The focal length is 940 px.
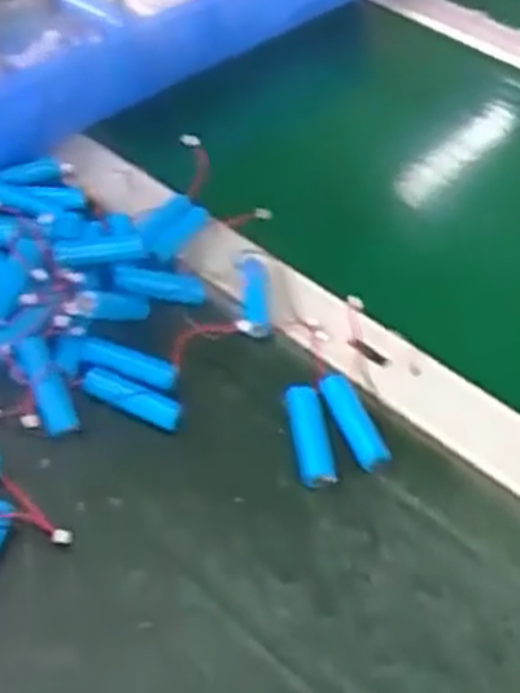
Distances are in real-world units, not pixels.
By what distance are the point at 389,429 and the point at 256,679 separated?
0.464ft

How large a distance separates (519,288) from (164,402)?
39.9cm

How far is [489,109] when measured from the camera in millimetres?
739

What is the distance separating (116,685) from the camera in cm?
40.5

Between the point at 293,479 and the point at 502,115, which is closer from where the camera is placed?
the point at 293,479

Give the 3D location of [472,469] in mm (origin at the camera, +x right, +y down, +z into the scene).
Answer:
(105, 58, 488)

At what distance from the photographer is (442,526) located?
0.468m

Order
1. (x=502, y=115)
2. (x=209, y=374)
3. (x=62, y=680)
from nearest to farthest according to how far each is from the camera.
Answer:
(x=62, y=680)
(x=209, y=374)
(x=502, y=115)

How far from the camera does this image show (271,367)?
0.505 m

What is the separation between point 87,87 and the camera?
608 mm

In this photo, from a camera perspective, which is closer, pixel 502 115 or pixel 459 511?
pixel 459 511

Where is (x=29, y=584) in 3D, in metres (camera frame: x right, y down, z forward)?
(-0.100, 0.101, 0.428)

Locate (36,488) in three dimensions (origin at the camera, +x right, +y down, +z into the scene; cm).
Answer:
(-10.5, 6.5, 45.7)

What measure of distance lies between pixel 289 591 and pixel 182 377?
0.383 feet

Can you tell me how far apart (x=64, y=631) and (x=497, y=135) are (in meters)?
0.510

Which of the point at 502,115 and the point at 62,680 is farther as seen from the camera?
the point at 502,115

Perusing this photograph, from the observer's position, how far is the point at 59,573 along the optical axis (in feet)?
1.422

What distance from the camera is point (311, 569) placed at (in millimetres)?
447

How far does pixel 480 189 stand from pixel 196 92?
0.252 meters

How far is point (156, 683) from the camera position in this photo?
0.408 metres

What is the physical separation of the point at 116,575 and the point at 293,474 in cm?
9.6

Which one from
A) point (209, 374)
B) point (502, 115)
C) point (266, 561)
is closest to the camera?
point (266, 561)

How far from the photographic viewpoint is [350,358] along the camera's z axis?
1.718 feet
